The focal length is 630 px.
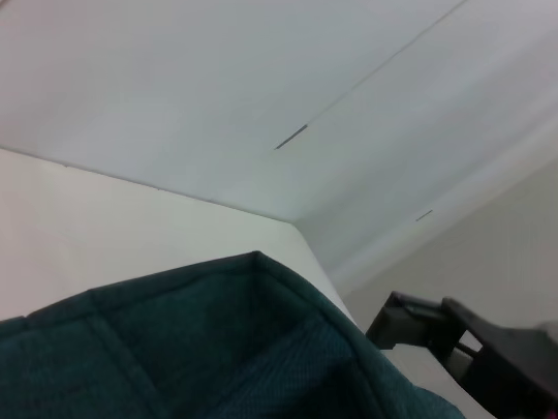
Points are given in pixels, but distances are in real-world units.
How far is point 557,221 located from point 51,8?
1230mm

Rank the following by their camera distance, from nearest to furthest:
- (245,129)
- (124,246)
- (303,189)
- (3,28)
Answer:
(3,28), (124,246), (245,129), (303,189)

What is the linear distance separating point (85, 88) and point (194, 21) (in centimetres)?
9.1

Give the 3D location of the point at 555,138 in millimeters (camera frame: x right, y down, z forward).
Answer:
(529, -137, 1218)

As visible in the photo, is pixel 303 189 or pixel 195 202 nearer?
pixel 195 202

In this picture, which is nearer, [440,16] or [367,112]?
[440,16]

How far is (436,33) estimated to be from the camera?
0.624 m

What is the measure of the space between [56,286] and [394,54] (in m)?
0.384

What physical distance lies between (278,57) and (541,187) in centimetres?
102.1

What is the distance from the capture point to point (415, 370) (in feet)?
4.666

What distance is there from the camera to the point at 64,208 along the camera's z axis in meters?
0.484

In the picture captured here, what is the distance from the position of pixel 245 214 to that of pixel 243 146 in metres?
0.170

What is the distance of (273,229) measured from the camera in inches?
33.29

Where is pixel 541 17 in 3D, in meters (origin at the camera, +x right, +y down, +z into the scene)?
(0.294, -0.216, 0.713)

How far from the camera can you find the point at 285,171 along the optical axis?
74.4 cm

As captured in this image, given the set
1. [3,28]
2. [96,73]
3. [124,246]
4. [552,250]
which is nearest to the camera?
[3,28]

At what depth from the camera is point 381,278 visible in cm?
148.2

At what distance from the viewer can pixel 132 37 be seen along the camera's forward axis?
425mm

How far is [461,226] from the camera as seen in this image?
4.676 ft

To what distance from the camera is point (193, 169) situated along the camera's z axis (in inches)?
24.81

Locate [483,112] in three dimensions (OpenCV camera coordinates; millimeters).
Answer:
(288, -137, 894)

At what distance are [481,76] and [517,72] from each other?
8.3cm

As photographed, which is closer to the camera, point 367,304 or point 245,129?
point 245,129
